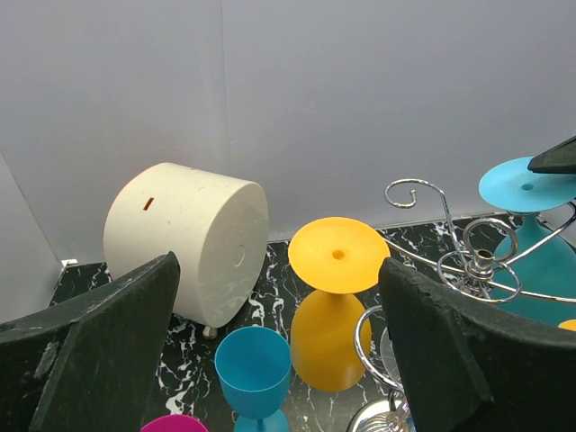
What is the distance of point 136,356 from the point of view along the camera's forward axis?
0.349 feet

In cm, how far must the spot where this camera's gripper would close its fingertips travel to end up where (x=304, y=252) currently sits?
11.9

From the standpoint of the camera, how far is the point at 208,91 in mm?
641

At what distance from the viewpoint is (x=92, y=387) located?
0.269 feet

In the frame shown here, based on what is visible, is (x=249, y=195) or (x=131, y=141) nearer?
(x=249, y=195)

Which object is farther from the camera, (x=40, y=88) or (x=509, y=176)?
(x=40, y=88)

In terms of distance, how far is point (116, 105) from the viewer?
62.4 centimetres

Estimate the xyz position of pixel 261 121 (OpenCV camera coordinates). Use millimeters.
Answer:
(-39, -188, 688)

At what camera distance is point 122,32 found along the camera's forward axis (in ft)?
1.854

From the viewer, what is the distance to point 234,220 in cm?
52.3

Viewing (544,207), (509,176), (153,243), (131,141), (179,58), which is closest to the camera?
(544,207)

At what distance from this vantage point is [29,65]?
564 mm

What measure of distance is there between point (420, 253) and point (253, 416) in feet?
1.708

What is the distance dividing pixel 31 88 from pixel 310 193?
1.812ft

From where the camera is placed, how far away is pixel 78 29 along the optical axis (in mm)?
550

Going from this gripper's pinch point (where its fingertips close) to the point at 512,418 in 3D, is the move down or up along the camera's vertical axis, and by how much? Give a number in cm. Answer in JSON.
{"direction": "down", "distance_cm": 1.9}

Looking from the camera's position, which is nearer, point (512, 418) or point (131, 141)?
point (512, 418)

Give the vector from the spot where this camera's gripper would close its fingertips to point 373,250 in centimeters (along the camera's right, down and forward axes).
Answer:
(7.1, 0.5, 11.3)

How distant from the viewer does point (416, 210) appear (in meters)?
0.855

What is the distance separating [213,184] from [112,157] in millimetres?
277

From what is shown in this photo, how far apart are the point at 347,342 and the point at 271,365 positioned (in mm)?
145

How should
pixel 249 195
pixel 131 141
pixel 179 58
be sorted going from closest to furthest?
pixel 249 195 → pixel 179 58 → pixel 131 141

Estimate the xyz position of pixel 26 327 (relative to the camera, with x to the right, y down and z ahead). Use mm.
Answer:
(-53, 23, 73)

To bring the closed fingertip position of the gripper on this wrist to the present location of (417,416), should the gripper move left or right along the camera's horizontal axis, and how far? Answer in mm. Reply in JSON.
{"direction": "right", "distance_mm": 43}

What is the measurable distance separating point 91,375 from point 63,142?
68.5 cm

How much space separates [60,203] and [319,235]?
0.641m

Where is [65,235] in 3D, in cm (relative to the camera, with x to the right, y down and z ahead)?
(-46.0, 3.6, 74.3)
